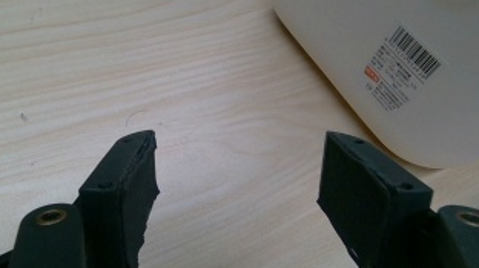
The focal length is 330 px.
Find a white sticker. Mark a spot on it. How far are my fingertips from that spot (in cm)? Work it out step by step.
Where the fingertips would meet: pixel (240, 163), depth ≈ 11.4 cm
White sticker: pixel (399, 68), depth ≈ 14.9 cm
Ahead = object depth - fingertip depth = 14.9 - 11.4 = 3.5 cm
Right of the fingertips ≈ 7.5 cm
Down from the fingertips ≈ -4.0 cm
Distance = √(ahead² + right² + down²) = √(3.5² + 7.5² + (-4.0)²) = 9.2 cm
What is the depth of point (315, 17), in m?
0.189
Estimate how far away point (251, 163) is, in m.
0.173
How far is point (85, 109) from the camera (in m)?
0.178
